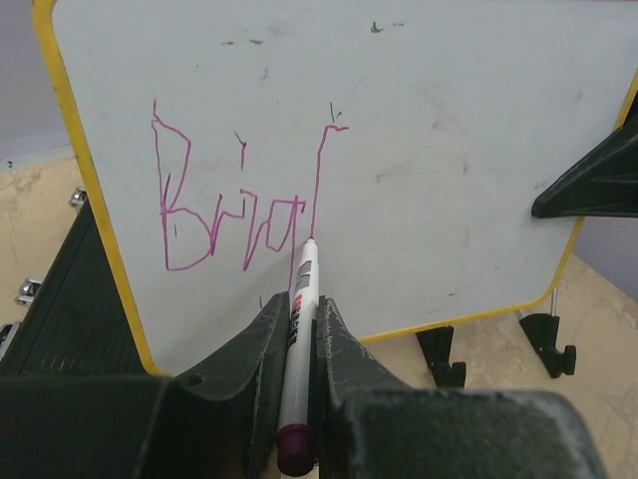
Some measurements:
### Does point 198,207 lie beyond 90 millimetres of the camera? Yes or no?
Yes.

### Does point 520,65 lie beyond 100 millimetres of the camera? Yes or no?
Yes.

### Does point 519,167 lie beyond 480 millimetres of the camera? Yes or no?
No.

### Does point 544,164 lie beyond 400 millimetres of the camera? Yes or no?
No.

### Does point 591,358 lie beyond 200 millimetres of the camera? Yes or no?
Yes.

### Does point 416,280 lie beyond 500 millimetres of the camera? Yes or no?
No.

### Please tell me the depth of point 0,229 as seen from the camera. Measure in mm.
328

